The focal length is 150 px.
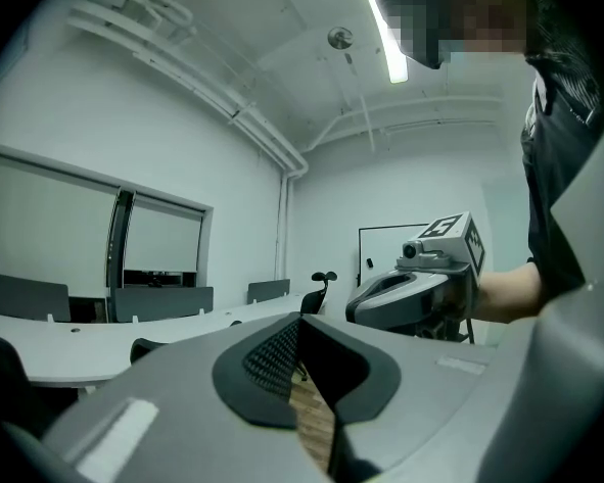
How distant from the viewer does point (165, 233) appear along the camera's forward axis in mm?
1147

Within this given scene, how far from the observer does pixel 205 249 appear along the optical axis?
54.87 inches

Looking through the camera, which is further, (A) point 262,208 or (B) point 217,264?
(A) point 262,208

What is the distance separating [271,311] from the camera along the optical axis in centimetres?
151.5

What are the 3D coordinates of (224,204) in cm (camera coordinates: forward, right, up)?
(156.0, -85.4, 40.5)

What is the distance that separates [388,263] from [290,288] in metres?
1.52

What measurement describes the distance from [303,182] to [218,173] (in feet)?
5.11

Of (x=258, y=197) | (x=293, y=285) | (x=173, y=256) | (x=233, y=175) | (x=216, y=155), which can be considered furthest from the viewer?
(x=293, y=285)

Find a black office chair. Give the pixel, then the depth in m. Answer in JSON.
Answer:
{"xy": [315, 297], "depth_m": 1.542}

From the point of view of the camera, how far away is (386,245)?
1.76 meters

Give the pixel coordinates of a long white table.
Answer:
(95, 341)

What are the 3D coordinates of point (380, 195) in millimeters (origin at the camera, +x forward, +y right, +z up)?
(2071, 1154, 671)

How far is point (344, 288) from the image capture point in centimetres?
211.6

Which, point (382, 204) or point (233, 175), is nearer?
point (233, 175)

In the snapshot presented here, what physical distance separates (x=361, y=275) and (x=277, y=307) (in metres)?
1.08

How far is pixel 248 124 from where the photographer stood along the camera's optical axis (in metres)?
1.48

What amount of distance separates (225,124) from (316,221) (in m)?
1.89

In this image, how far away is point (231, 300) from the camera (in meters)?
1.57

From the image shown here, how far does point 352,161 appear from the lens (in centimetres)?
233.5

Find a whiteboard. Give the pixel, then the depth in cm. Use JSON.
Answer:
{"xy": [391, 251], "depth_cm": 172.0}
